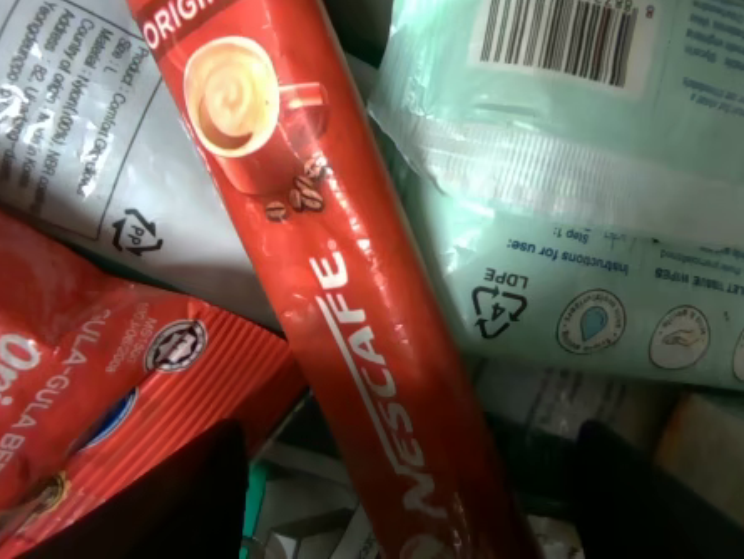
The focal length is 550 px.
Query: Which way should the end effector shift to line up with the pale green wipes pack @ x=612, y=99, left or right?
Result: right
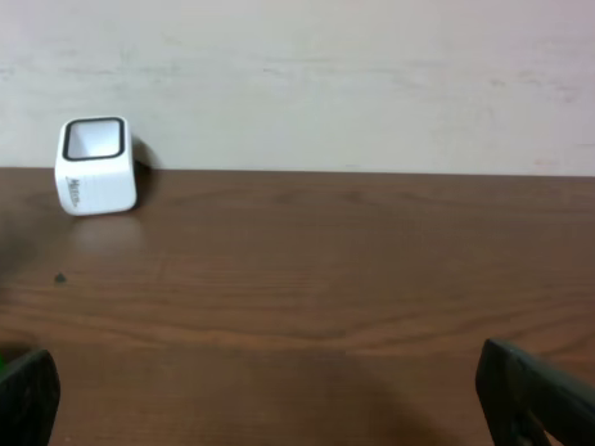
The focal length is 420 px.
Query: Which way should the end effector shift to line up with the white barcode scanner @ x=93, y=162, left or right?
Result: left
